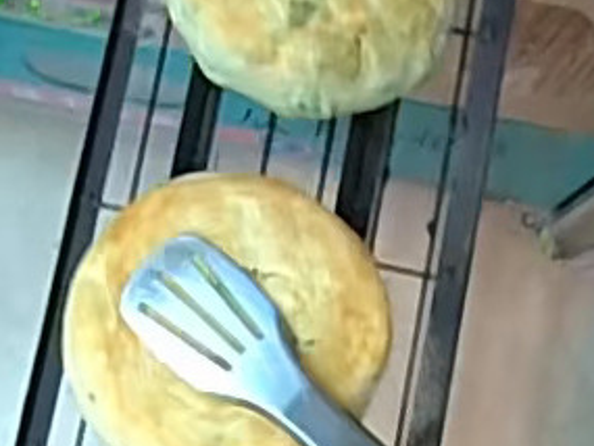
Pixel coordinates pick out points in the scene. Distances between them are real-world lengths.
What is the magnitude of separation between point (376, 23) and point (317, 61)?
0.092 ft

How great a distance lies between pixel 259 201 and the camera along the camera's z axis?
0.437m

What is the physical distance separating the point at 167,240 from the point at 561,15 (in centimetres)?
30.4

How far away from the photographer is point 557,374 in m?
1.185

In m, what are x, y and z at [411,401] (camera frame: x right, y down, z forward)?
(0.047, 0.072, 0.475)

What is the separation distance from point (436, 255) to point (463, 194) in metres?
0.029

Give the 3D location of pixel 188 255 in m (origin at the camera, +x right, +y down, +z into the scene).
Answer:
(-0.040, 0.012, 0.430)

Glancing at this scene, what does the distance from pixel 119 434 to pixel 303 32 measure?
166 mm

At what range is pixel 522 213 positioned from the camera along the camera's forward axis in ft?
3.783

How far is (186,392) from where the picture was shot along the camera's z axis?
16.52 inches

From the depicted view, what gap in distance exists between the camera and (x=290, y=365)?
0.423 meters

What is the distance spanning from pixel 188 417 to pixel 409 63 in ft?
0.538

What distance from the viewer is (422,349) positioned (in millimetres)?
479

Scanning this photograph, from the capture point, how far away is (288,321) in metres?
0.427

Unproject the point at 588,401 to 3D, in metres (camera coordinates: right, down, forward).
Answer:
(0.300, 0.183, 1.201)

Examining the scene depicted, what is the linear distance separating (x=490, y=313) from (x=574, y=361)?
105mm

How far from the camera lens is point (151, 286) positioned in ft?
1.395

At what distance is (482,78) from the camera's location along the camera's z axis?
0.506 meters
